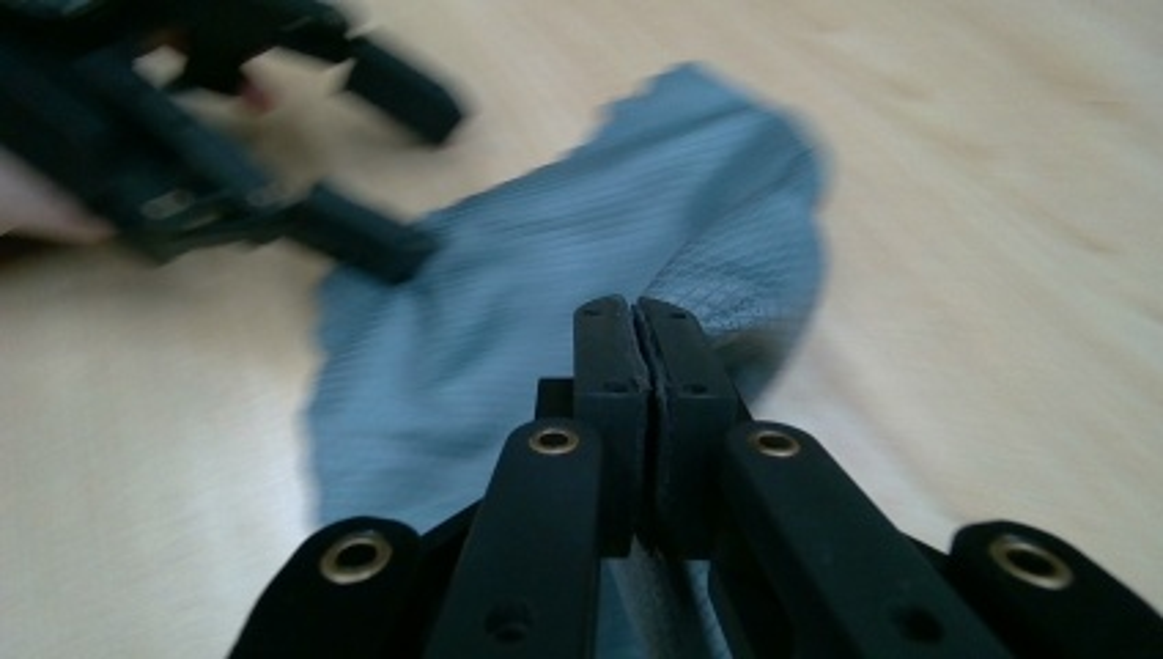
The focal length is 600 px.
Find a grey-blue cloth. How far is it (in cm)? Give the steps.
Pixel: (665, 215)
Edge pixels: (314, 472), (819, 167)
Size in pixels = sqrt((819 - 314)**2 + (472 - 167)**2) = 590 px
Actual size ~ 18.5 cm
Depth = focal length * actual size / size in pixels = 600 * 18.5 / 590 = 18.8 cm
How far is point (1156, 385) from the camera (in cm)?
16.8
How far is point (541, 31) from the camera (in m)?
0.25
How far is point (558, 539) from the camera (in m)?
0.06
